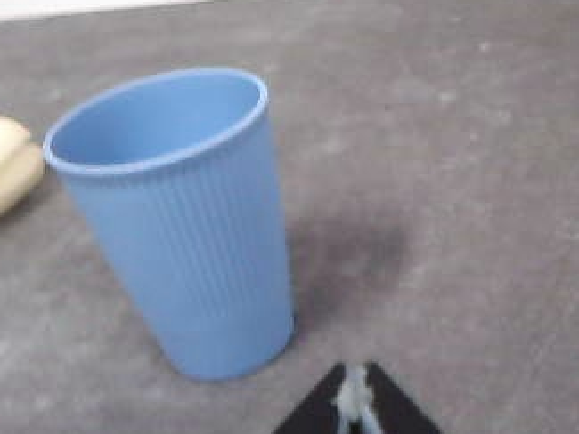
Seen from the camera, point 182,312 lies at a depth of 11.8 in.
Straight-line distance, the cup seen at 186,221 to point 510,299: 5.6 in.
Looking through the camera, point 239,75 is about 12.2 in away.
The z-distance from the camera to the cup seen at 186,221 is 10.9 in.
